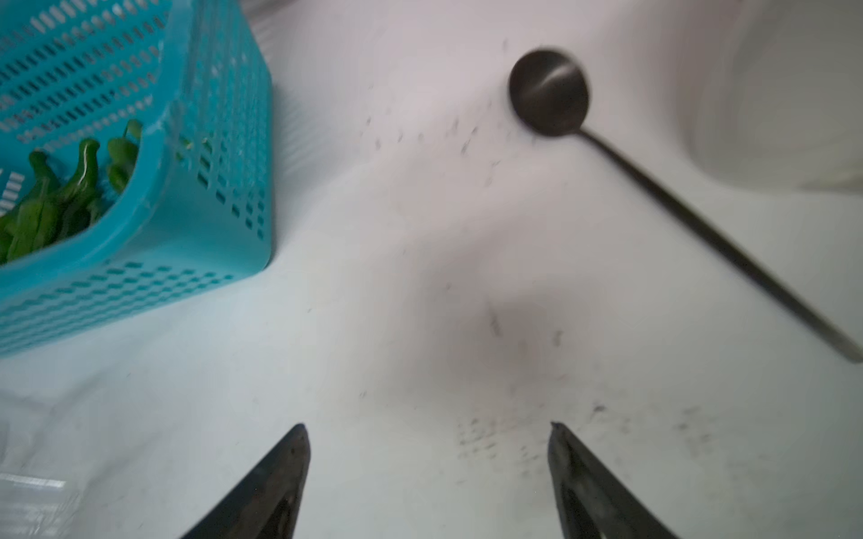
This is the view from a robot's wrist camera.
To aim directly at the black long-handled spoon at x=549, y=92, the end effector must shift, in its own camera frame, up.
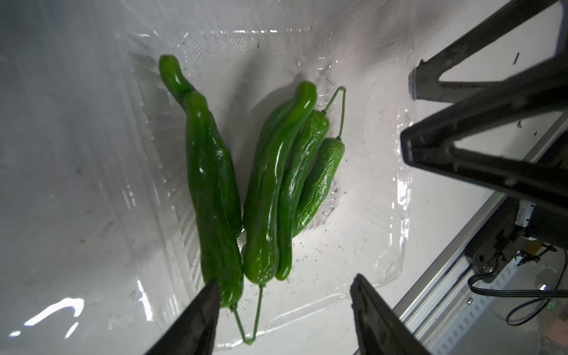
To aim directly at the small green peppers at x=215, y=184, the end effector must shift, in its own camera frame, up.
